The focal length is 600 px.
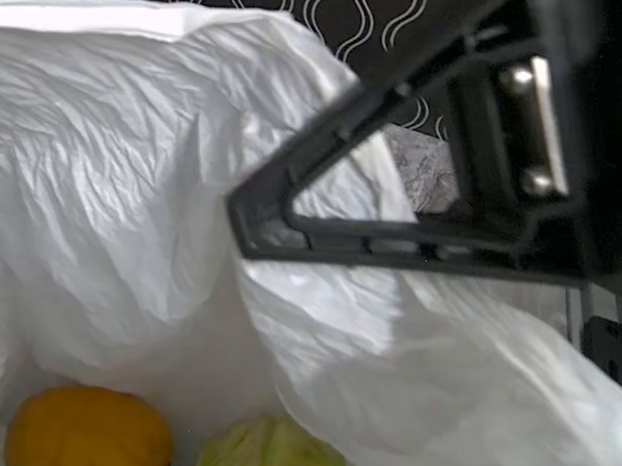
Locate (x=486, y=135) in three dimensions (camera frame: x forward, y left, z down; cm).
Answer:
(13.6, -3.8, -2.1)

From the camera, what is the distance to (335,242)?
14.0 cm

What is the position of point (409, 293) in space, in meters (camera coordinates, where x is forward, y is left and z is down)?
(0.146, -0.023, 0.013)

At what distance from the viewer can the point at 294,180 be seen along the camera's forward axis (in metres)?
0.136

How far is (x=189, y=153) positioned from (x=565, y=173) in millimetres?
91

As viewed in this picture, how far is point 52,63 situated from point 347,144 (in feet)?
0.239

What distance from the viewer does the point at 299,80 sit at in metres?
0.138

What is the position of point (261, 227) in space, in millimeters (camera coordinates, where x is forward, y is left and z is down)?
(138, 12, -2)

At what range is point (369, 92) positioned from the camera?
0.427 feet

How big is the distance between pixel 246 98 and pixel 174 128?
0.077 ft

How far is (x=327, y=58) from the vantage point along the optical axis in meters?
0.138

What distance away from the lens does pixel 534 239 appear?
13.6 cm

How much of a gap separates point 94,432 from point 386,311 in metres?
0.220

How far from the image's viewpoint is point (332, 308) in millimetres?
147

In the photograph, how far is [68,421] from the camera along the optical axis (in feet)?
1.001

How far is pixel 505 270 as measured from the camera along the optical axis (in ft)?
0.450
